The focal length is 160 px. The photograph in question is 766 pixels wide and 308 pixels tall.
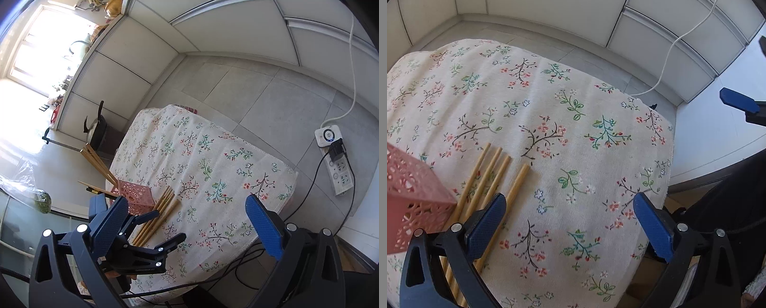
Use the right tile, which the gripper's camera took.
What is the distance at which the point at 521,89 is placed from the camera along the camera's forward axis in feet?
0.585

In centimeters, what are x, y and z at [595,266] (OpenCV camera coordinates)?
(2.0, 11.4, 12.9)

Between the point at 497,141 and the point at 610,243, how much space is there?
158mm

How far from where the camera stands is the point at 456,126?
0.473 feet

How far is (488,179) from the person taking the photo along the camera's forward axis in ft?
0.449

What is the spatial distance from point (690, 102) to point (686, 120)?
103 millimetres

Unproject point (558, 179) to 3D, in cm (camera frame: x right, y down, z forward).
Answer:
(-1.8, 2.6, 15.5)

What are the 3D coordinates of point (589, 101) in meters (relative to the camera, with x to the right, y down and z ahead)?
(0.017, -0.067, 0.192)

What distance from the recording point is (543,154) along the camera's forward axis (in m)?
0.160

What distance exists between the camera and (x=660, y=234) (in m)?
0.070

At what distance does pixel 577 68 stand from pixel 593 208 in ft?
1.916

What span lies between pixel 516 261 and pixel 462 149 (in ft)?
0.423

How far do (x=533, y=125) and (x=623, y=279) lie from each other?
20.1 centimetres

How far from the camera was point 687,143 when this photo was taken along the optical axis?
449 mm

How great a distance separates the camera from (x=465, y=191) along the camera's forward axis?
12.4 cm

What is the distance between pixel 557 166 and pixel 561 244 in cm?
8.0

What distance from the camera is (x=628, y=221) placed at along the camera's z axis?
0.152 meters

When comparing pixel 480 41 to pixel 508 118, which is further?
pixel 480 41

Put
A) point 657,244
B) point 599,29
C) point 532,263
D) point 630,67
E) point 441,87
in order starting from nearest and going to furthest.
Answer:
point 657,244, point 532,263, point 441,87, point 599,29, point 630,67

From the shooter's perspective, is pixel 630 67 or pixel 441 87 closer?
pixel 441 87

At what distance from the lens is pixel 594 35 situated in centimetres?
50.4

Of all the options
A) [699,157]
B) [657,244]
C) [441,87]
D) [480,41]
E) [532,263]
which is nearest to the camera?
[657,244]

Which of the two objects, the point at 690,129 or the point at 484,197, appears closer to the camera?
the point at 484,197
